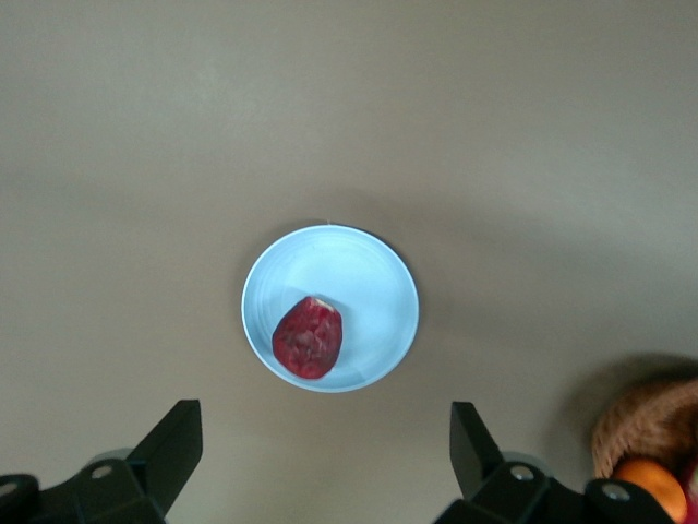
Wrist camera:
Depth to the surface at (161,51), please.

It's 0.431 m away.

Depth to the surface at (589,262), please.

It's 0.492 m away.

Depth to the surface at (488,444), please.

It's 0.119 m away.

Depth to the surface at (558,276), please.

It's 0.496 m away.

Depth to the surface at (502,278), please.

It's 0.496 m away.

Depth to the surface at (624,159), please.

It's 0.463 m away.

